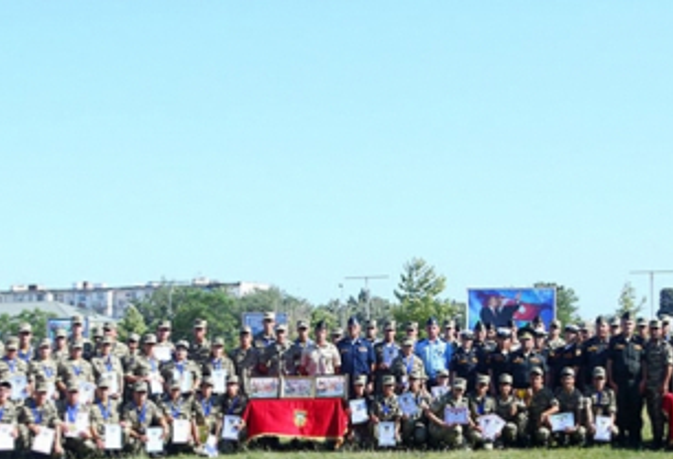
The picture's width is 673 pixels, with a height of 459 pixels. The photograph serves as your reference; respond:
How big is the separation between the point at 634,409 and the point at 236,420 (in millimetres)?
5863

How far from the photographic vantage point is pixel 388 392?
16.7m

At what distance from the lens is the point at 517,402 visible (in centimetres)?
1664

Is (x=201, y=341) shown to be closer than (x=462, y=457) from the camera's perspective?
No

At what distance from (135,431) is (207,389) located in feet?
4.51

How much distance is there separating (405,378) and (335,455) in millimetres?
2002

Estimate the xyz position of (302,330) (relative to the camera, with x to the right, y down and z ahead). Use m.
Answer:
(-0.52, 1.58, 17.87)

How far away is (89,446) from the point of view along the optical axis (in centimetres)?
1599

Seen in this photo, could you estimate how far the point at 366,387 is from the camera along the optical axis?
55.7 ft

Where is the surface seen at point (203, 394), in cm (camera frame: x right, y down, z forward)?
(-198, 247, 1717)

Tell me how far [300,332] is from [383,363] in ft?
4.63

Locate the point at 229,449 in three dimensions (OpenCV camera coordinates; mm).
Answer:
(-1551, 3209, 16676)

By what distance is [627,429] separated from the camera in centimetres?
1680

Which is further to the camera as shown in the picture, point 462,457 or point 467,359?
point 467,359

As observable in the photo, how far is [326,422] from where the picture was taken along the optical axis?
16625 mm

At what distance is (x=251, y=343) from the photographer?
18.3 meters

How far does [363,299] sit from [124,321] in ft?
55.2

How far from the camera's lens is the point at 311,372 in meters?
17.6

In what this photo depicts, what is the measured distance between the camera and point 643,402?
16833mm

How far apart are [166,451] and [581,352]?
6.42 metres
